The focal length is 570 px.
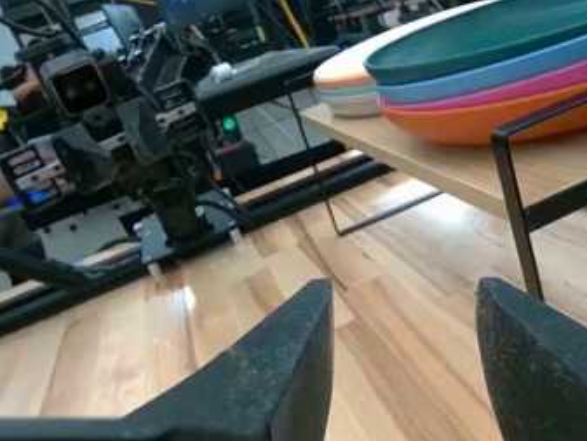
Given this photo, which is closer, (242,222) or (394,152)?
(394,152)

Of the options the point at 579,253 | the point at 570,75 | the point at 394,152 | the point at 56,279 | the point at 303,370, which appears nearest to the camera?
the point at 303,370

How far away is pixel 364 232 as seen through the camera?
62.7 cm

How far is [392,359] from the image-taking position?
403mm

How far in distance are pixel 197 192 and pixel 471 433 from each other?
0.552m

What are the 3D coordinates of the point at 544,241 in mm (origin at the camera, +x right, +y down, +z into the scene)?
(219, 19, 474)

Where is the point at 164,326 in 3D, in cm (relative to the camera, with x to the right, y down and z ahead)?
(-12.6, 10.5, 58.5)

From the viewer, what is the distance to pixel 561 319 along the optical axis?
0.082 meters

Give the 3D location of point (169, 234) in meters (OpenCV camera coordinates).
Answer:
(-0.152, 0.017, 0.730)

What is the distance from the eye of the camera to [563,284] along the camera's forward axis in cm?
40.7

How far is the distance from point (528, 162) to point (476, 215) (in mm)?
329

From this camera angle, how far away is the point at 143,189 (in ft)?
2.264

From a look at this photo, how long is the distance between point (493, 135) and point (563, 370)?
159mm

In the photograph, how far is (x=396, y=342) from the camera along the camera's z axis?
421 millimetres

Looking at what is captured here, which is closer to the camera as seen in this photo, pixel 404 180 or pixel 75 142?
pixel 75 142

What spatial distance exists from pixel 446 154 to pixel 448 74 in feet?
0.172

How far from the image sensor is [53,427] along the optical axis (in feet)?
0.121

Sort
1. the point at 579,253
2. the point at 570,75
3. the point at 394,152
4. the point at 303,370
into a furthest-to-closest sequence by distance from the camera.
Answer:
the point at 579,253 → the point at 394,152 → the point at 570,75 → the point at 303,370

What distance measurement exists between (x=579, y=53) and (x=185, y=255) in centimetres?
58.6

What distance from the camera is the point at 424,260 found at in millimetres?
519

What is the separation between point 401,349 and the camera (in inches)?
16.13

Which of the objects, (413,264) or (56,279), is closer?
(413,264)
